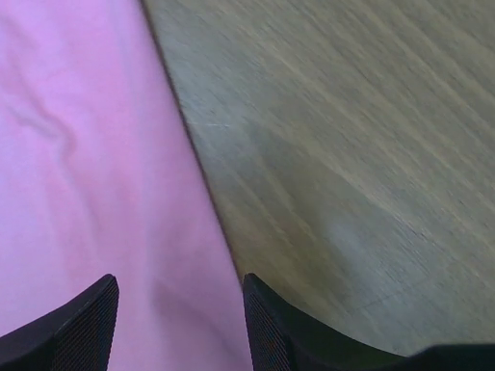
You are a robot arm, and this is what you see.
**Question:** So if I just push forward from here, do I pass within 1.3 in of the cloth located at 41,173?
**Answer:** nope

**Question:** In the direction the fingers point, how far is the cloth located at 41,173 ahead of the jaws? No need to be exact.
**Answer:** 0.07 m

